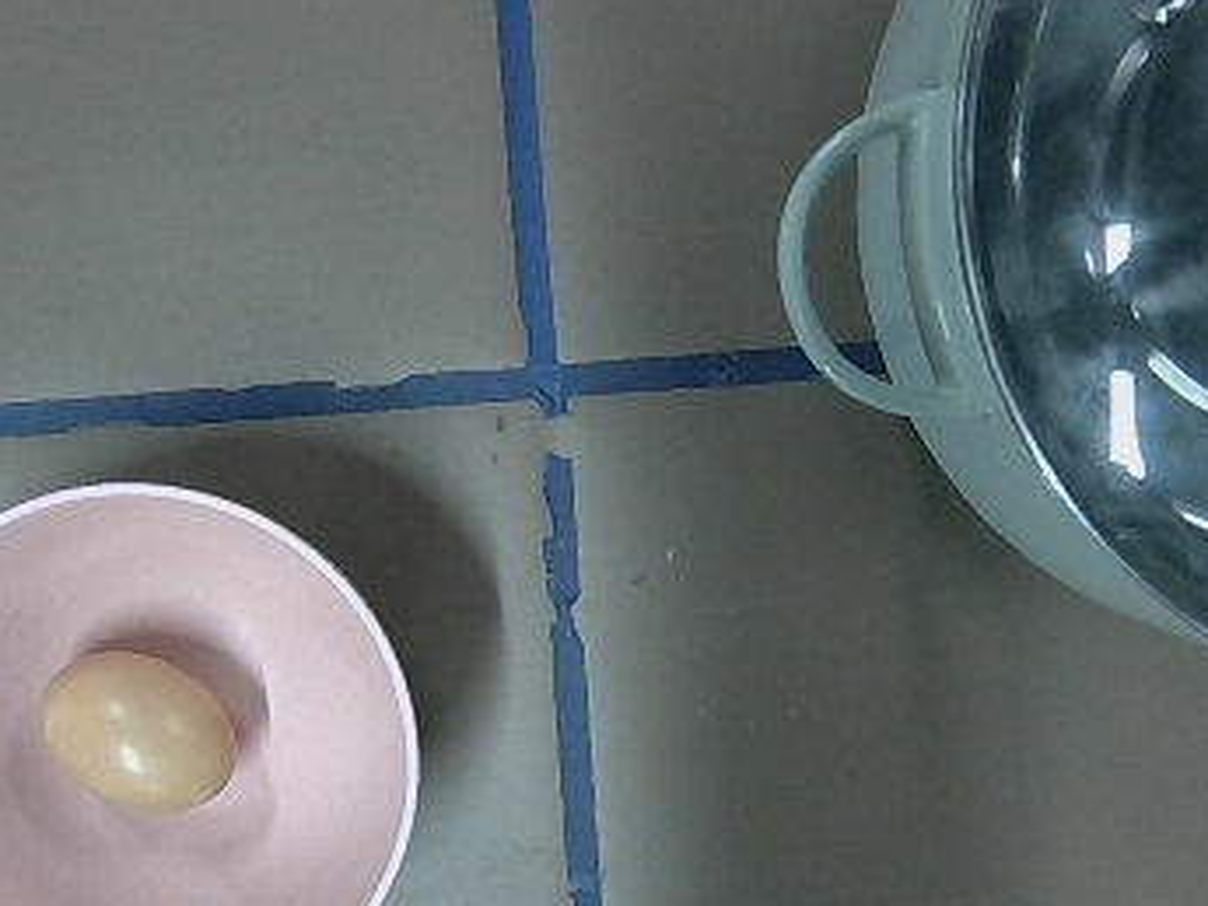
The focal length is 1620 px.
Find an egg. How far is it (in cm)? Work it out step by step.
Position in the image: (145, 732)
Edges: (48, 701), (231, 762)
Size in the image = sqrt((231 - 48)^2 + (762 - 701)^2) = 193 px
Physical size ≈ 5.5 cm
Depth = focal length * physical size / size in the image = 1620 * 5.5 / 193 = 46.2 cm
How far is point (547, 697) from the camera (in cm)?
49.2
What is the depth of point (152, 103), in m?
0.472
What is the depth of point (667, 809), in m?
0.494
